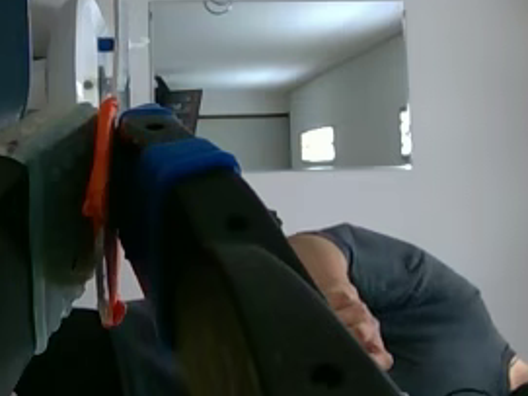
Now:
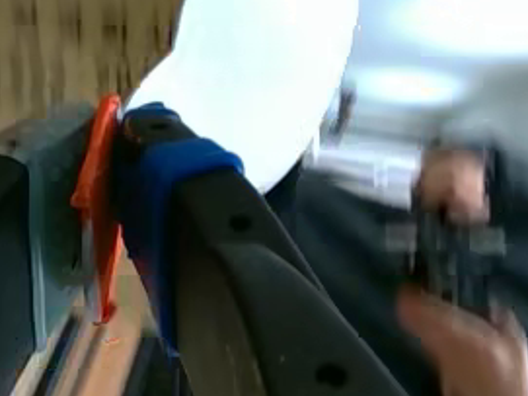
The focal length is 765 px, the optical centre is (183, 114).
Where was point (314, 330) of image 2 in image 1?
on the gripper
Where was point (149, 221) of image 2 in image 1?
on the gripper
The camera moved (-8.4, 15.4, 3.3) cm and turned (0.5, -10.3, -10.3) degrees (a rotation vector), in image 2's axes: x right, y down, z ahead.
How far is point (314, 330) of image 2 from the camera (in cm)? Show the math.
In image 1: it moves with the camera, so can't triangulate
Depth by eye ≈ 6.8 cm
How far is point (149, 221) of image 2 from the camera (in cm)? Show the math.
In image 1: it moves with the camera, so can't triangulate
Depth by eye ≈ 9.2 cm
